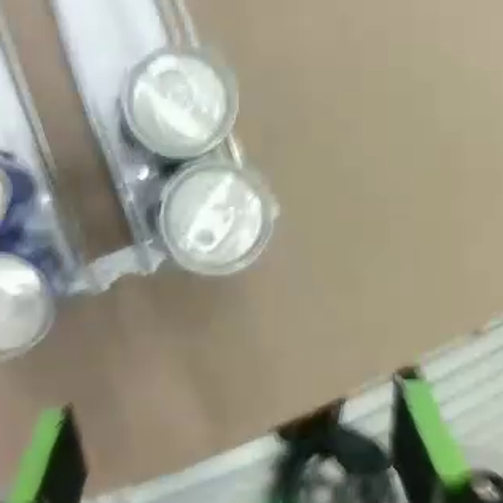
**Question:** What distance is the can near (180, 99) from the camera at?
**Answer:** 0.258 m.

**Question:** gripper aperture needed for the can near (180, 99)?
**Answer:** 0.053 m.

